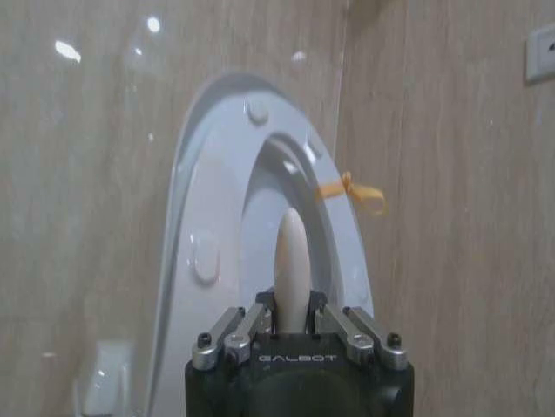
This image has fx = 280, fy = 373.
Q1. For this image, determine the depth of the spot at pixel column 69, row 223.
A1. 486 mm

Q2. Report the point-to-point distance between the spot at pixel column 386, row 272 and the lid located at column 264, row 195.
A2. 484 mm

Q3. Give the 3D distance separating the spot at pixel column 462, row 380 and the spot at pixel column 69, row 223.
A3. 826 mm

